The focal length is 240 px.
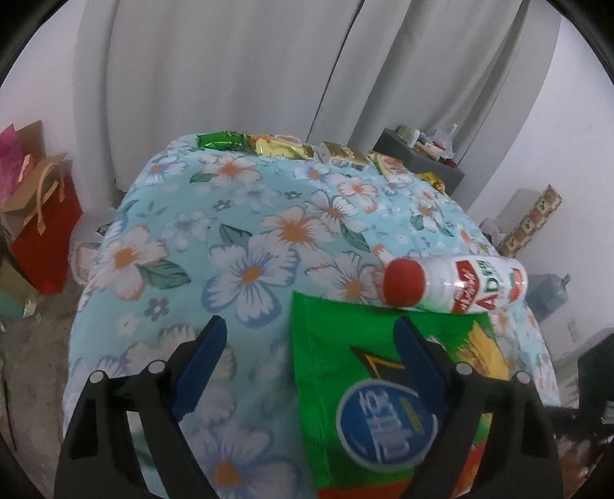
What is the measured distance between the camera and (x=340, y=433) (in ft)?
0.329

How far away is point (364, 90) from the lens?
85.2 centimetres

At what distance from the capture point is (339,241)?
21.7cm

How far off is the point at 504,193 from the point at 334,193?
1877 millimetres

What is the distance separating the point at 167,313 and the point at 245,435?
8.8cm

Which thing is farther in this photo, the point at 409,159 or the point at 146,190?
the point at 409,159

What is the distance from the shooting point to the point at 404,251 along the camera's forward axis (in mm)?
246

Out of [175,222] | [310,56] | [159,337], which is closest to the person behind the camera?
[159,337]

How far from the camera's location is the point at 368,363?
14.3 cm

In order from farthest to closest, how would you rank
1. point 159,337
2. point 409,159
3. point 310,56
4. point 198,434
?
point 409,159, point 310,56, point 159,337, point 198,434

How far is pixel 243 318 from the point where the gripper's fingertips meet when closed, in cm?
4.2

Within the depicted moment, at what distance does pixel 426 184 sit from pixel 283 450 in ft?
1.533

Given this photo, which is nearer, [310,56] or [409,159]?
[310,56]

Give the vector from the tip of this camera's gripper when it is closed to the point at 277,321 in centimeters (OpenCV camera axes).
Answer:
(-1.9, 0.6, 1.8)

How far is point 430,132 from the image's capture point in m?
1.258

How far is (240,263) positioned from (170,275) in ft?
0.175

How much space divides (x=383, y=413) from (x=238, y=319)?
106mm

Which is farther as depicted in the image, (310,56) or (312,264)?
(310,56)

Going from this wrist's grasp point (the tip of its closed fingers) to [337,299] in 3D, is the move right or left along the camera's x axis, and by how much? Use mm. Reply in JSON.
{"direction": "right", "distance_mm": 22}

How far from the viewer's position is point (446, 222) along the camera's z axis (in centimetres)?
34.2

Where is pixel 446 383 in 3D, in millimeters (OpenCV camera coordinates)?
(48, 44, 63)

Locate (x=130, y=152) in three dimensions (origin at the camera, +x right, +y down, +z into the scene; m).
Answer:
(-0.781, -0.466, 0.745)

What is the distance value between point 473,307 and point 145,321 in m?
0.274

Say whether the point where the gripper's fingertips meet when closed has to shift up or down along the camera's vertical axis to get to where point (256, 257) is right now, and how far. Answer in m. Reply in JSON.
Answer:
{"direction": "up", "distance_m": 0.035}

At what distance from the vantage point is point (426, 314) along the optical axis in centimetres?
19.4

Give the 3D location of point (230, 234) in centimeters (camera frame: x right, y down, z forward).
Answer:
(-6.3, -1.9, 18.5)

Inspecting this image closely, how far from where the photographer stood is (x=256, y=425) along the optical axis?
0.338 feet
